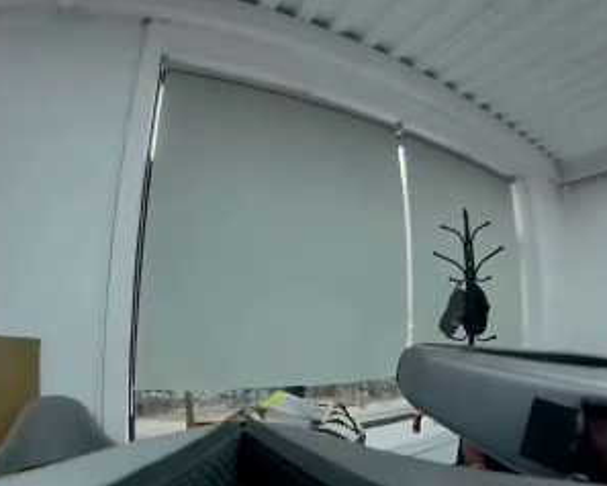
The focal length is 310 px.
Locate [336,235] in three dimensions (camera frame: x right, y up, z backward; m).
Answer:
(0.197, 0.044, -1.871)

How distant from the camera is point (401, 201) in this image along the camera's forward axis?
2207mm

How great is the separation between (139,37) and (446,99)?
7.217 ft

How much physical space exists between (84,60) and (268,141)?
3.579 feet

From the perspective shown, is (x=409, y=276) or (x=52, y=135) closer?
(x=52, y=135)

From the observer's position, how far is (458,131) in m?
2.560

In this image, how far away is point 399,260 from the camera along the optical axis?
6.840 feet

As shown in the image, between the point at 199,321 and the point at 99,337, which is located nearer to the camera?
the point at 99,337

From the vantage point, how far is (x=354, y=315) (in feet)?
5.988

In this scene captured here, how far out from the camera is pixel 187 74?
64.26 inches

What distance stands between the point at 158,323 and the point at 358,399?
136.0 cm

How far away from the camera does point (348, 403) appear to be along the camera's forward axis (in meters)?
1.826

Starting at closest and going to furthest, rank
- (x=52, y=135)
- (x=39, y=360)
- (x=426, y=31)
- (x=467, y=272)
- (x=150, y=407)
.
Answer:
(x=39, y=360), (x=52, y=135), (x=150, y=407), (x=467, y=272), (x=426, y=31)

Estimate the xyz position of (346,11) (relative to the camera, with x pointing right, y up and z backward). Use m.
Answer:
(0.313, 1.429, -1.725)

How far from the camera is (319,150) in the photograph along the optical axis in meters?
1.949

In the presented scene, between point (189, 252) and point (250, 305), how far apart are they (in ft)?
1.366

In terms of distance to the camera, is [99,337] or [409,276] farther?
[409,276]

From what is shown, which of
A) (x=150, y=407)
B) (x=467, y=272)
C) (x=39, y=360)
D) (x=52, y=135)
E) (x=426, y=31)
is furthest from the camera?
(x=426, y=31)

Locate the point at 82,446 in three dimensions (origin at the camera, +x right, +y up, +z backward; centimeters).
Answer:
(-81.3, -77.4, -82.0)

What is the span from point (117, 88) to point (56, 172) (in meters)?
0.520

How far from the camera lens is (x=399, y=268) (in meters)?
2.071

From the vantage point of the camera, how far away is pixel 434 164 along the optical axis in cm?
250.6

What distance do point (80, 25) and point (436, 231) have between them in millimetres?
2650
